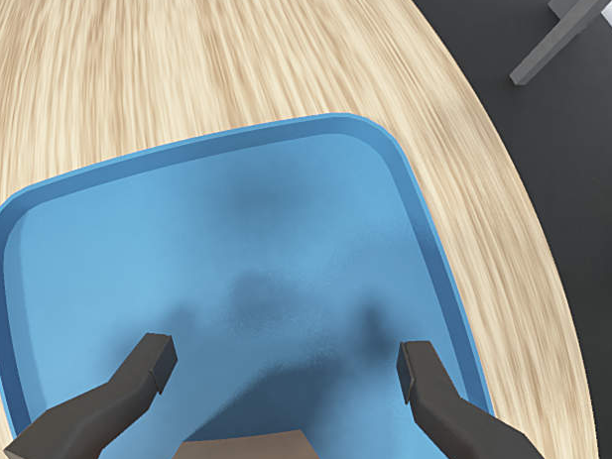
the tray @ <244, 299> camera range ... 13.9 centimetres
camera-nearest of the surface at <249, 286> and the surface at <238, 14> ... the surface at <249, 286>
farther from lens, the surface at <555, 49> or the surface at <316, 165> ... the surface at <555, 49>
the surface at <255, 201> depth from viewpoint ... 15.2 centimetres
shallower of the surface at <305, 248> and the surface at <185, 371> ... the surface at <185, 371>
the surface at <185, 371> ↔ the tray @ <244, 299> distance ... 3.8 centimetres
